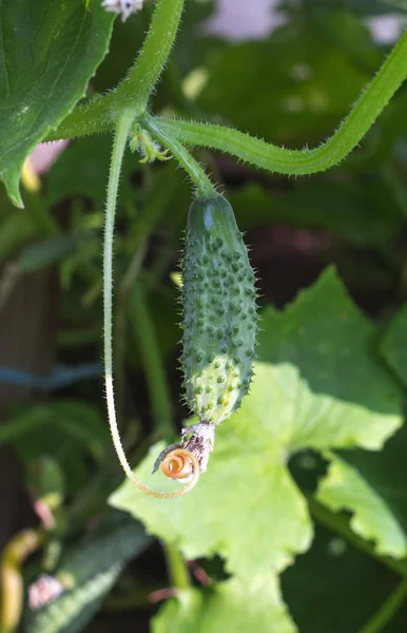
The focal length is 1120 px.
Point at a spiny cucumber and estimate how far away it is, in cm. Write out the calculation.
Location: (217, 311)
Endpoints: (215, 195), (217, 423)
Span in the image = √((217 - 215)² + (423 - 195)²) = 228 px
Physical span ≈ 6.5 cm
Distance = focal length · physical span / span in the image = 1120 · 6.5 / 228 = 31.9 cm
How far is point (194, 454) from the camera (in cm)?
30.6
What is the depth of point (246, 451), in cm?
45.2
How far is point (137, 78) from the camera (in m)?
0.33
